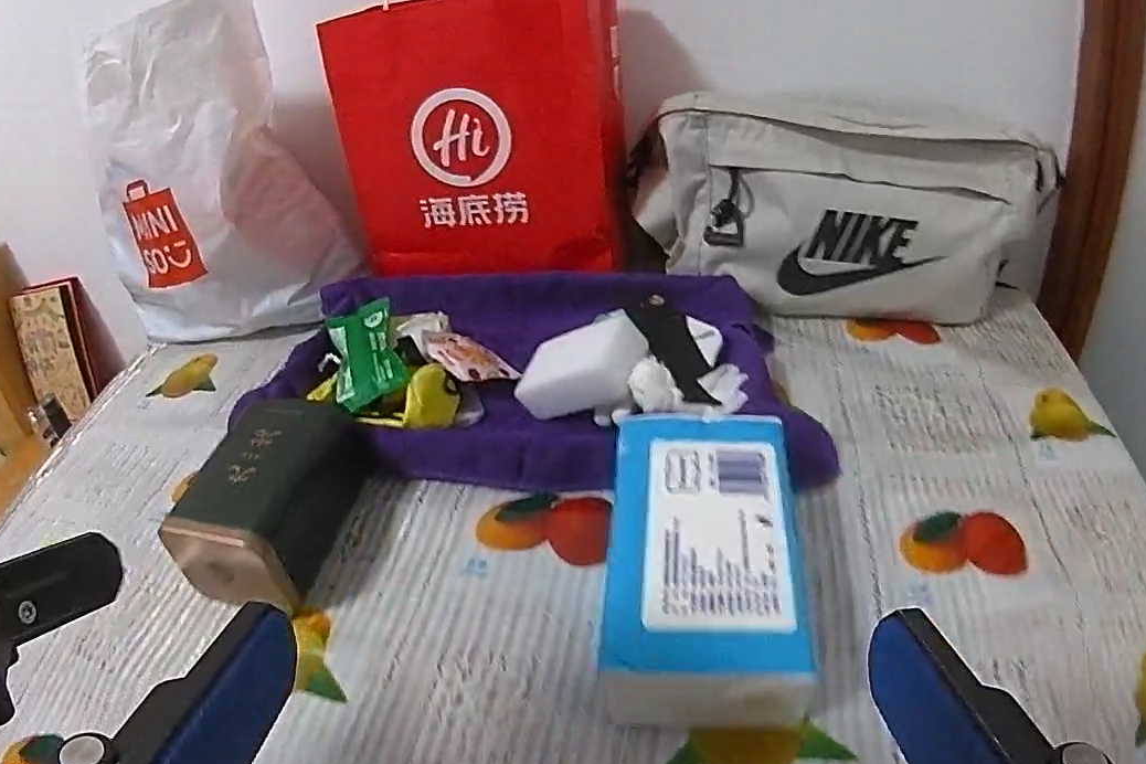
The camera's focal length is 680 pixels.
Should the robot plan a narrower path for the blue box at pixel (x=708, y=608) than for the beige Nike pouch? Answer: yes
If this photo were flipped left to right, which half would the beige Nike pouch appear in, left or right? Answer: left
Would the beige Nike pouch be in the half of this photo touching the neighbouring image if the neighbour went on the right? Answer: yes
